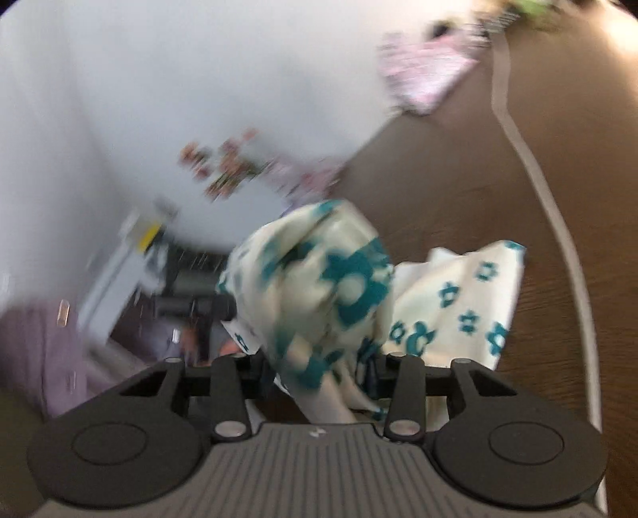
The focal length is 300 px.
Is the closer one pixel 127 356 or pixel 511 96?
pixel 511 96

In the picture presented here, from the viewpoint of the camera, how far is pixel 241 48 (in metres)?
0.741

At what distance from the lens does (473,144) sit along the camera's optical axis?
256mm

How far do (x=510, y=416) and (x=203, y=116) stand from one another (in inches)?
55.15

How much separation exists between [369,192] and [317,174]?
578 mm

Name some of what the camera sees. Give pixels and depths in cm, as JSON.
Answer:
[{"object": "table", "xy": [458, 179], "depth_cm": 25.0}, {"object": "cloth", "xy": [462, 302], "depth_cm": 15.4}, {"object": "pink patterned garment", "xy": [426, 72], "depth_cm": 44.5}, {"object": "pale strip", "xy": [534, 167], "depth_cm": 15.9}]

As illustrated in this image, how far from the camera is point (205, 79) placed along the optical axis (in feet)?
2.999

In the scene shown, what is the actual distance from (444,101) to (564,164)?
381 millimetres

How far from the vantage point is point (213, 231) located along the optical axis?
2434 millimetres

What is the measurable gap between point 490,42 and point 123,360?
5.185 m

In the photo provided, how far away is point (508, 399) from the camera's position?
59mm

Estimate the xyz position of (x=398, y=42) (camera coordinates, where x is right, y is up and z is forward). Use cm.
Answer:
(15.3, 45.0, 44.1)

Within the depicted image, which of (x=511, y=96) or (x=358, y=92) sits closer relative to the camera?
(x=511, y=96)

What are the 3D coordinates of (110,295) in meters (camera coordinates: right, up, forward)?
(-3.317, -0.357, 3.857)

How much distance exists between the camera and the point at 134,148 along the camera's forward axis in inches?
65.74

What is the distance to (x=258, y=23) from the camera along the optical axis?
63.6 centimetres

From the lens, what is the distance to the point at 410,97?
460 millimetres

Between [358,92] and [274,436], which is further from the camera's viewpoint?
[358,92]
